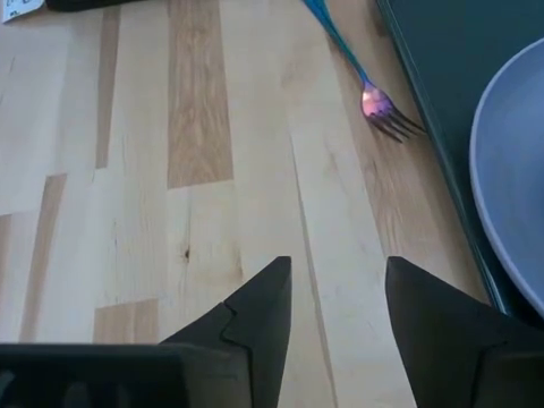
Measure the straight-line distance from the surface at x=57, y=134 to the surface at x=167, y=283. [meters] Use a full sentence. The segment joining the surface at x=57, y=134 and the surface at x=167, y=283 has a length of 0.164 meters.
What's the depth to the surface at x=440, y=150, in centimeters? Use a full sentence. The estimated depth of the surface at x=440, y=150 from the camera is 22.8 centimeters.
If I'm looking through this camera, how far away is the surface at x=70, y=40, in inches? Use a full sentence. The camera sees the surface at x=70, y=40 at a depth of 14.1 inches.
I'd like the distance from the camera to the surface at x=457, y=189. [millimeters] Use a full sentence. The surface at x=457, y=189 has a depth from the camera of 212 millimeters.
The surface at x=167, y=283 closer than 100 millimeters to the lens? no
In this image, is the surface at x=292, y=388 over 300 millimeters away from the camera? no
